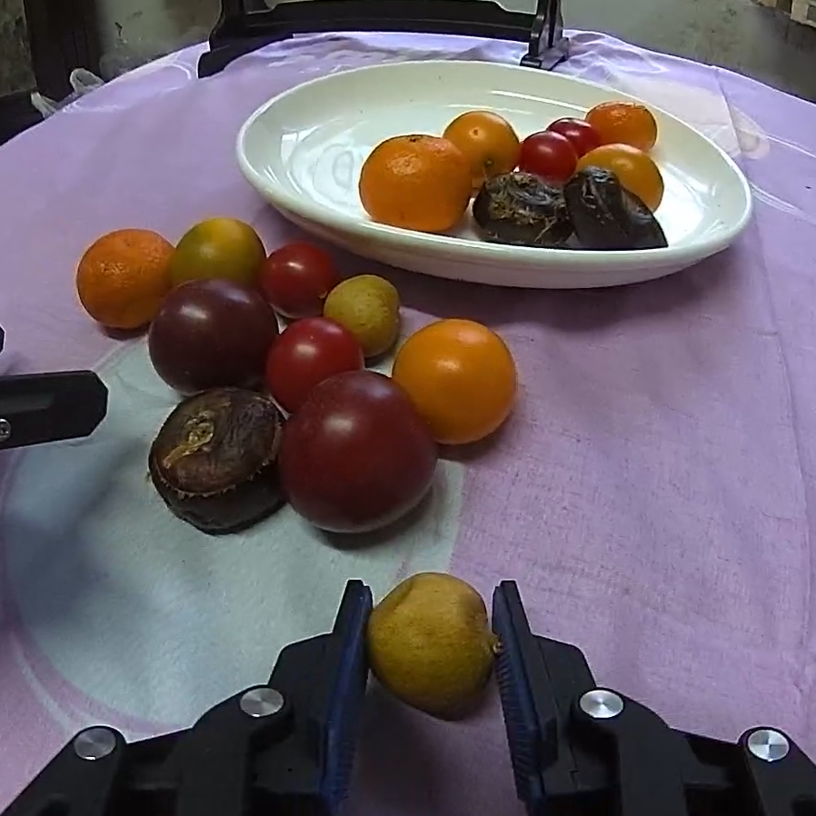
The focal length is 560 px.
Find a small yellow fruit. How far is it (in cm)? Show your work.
Position in the image: (432, 642)
Opposite edges: (374, 611), (490, 669)
Size in the image = sqrt((490 - 374)^2 + (669 - 611)^2) = 130 px
Physical size: about 2.5 cm
Distance = focal length * physical size / size in the image = 560 * 2.5 / 130 = 10.8 cm
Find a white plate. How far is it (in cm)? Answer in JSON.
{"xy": [305, 146], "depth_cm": 26.3}
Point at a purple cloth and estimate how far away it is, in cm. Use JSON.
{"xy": [801, 482], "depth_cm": 15.1}
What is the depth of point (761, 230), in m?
0.241
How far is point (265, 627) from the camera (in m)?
0.128
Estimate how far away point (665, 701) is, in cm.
11.6
